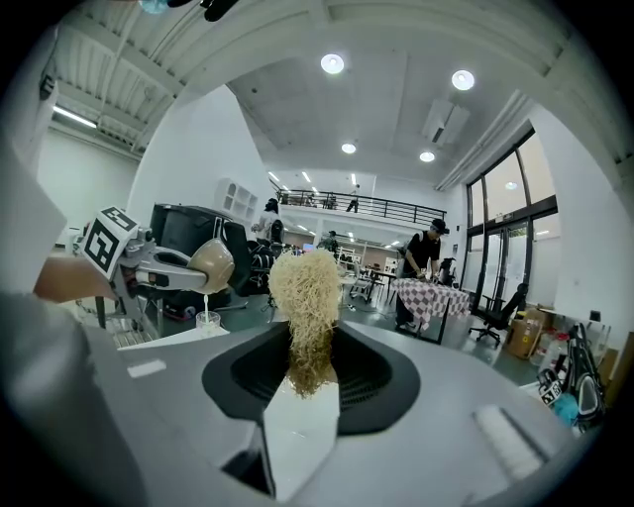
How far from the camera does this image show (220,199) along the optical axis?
261.9cm

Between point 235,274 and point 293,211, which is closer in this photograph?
point 235,274

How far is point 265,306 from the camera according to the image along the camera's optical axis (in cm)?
201.6

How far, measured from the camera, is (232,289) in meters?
1.757

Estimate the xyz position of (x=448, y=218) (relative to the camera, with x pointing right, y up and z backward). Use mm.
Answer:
(5614, 1235, -4944)

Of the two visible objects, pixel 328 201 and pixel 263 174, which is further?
pixel 328 201

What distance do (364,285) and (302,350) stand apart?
357.9cm

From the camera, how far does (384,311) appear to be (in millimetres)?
2792

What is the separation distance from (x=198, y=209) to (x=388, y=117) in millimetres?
5956

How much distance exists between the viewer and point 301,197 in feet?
24.084

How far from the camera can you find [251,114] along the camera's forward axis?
469.1cm

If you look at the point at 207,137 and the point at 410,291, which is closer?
the point at 410,291

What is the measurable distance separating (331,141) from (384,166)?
101.40 inches

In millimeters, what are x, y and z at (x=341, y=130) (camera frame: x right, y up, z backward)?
(1109, 4592, -4934)

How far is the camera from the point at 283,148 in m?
6.627

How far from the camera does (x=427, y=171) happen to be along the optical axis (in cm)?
524.2

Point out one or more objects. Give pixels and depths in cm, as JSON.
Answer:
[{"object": "scrubber", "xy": [307, 307], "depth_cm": 9.7}]

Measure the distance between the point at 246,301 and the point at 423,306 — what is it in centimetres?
221.2
